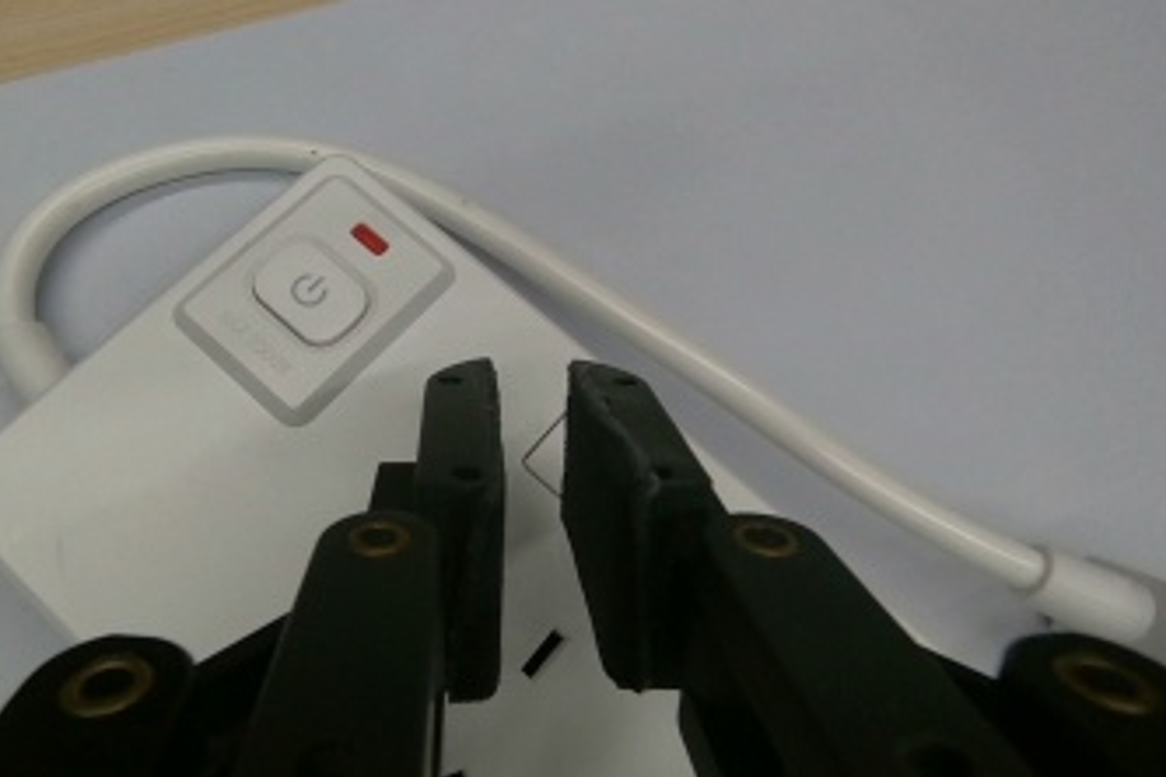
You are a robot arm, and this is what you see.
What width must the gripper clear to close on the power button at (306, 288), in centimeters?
1.8 centimeters
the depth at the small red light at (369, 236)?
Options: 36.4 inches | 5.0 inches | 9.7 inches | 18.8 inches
5.0 inches
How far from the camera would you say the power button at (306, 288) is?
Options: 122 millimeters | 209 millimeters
122 millimeters
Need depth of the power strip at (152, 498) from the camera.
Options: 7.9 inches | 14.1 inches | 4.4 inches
4.4 inches
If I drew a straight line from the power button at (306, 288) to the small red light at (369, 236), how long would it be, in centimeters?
1.4 centimeters
